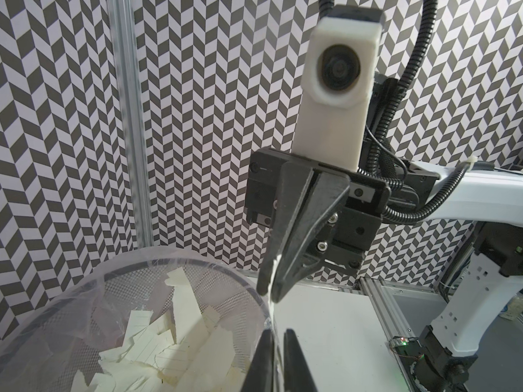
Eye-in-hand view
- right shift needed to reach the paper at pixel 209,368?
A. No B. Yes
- A.
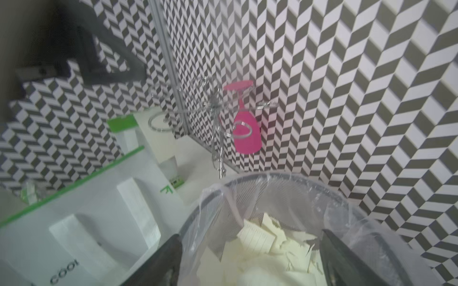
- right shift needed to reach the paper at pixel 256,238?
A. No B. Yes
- B.
